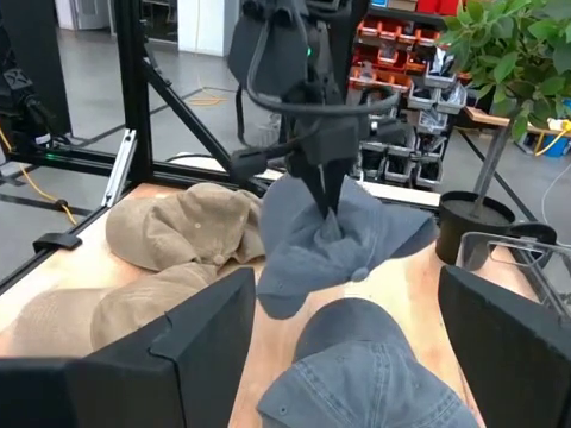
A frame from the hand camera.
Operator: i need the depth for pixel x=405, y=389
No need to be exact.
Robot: 1 ft.
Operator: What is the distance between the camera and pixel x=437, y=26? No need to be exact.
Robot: 6 ft.
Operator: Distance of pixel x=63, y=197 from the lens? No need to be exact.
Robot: 8 ft.
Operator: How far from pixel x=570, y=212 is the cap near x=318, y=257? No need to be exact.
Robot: 10 ft.
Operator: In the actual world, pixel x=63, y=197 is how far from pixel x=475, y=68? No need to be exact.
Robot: 8 ft.
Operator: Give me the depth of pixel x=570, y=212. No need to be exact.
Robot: 9 ft.
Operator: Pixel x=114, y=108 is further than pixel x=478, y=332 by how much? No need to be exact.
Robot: 11 ft.
